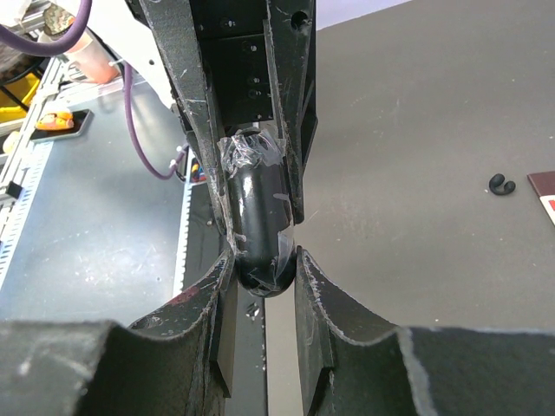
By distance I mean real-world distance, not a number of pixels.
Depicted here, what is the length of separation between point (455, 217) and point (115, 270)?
1.567 feet

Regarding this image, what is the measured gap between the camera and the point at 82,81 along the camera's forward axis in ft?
2.68

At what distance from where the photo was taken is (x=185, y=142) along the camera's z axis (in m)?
0.60

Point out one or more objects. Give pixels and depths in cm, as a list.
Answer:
- black earbud [499,181]: 39.4 cm

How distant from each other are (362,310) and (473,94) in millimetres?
498

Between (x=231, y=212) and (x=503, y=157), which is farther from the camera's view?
(x=503, y=157)

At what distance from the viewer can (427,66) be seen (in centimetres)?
52.0

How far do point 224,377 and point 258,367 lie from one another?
0.33m

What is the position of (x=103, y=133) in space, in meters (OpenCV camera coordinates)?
(-0.355, -0.157, 0.689)

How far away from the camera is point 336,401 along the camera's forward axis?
64mm

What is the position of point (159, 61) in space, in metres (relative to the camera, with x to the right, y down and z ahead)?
(-0.140, -0.177, 0.400)

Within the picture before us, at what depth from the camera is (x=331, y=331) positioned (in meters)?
0.07

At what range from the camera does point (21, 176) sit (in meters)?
0.71

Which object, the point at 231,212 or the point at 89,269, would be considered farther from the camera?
the point at 89,269

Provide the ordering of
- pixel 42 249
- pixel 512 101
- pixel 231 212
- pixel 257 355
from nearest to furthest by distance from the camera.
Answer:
pixel 231 212 < pixel 257 355 < pixel 512 101 < pixel 42 249

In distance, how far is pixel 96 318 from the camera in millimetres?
482

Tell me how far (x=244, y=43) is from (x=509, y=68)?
479 millimetres

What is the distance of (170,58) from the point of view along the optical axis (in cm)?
13.3
